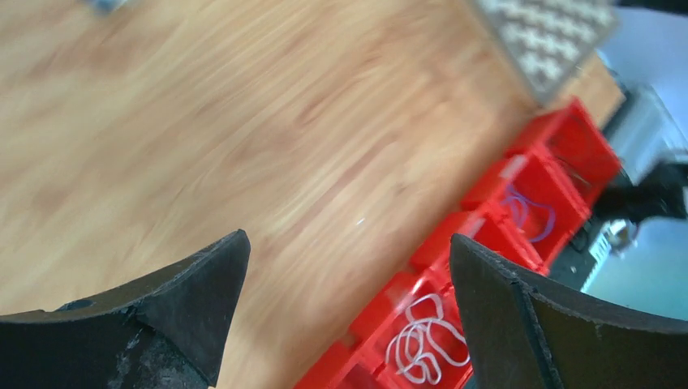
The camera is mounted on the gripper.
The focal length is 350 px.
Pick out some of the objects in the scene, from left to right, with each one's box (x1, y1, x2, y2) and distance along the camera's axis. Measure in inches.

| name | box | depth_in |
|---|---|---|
| red plastic bin | [295, 269, 472, 389] | 14.9 |
| white cable | [385, 293, 470, 385] | 18.7 |
| red plastic bin | [410, 209, 484, 274] | 17.4 |
| red plastic bin | [461, 152, 590, 268] | 21.7 |
| red plastic bin | [472, 209, 544, 272] | 18.3 |
| purple cable | [501, 185, 556, 243] | 22.1 |

